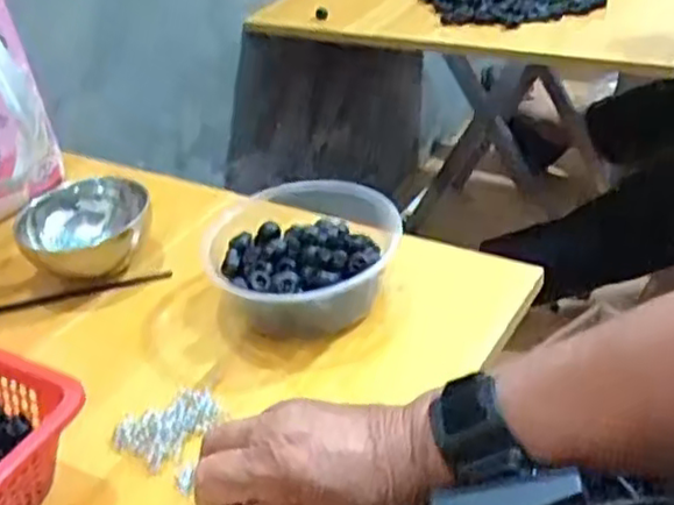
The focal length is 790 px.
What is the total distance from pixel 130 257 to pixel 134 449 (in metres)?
0.216

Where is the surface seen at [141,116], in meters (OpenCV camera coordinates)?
(-0.310, -0.215, 1.235)

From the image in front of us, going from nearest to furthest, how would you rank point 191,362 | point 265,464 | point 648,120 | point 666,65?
1. point 265,464
2. point 191,362
3. point 666,65
4. point 648,120

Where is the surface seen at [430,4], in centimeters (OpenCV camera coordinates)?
(12.6, -33.7, 107.0)

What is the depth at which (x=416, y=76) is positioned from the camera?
1567mm

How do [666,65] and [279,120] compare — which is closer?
[666,65]

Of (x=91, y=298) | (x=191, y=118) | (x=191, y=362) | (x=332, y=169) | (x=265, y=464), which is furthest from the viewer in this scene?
(x=332, y=169)

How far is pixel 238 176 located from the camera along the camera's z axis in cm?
118.8

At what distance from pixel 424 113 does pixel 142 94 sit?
648mm

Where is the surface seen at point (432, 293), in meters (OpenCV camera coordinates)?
(0.073, 0.031, 0.602)

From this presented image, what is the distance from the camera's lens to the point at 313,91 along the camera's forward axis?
1602mm

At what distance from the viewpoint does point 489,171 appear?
1654 millimetres

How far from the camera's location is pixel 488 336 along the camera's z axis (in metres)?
0.585

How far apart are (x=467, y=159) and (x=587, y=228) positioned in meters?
0.504

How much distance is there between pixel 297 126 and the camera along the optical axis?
5.524 feet

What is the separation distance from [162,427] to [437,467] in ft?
0.631

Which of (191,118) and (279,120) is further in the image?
(279,120)

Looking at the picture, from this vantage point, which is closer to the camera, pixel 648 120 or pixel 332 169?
pixel 648 120

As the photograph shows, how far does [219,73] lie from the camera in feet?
4.095

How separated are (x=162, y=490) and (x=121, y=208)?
0.908ft

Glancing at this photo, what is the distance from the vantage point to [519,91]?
1.465 m

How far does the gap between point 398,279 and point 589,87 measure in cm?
101.9

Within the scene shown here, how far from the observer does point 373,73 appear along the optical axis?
1557 mm
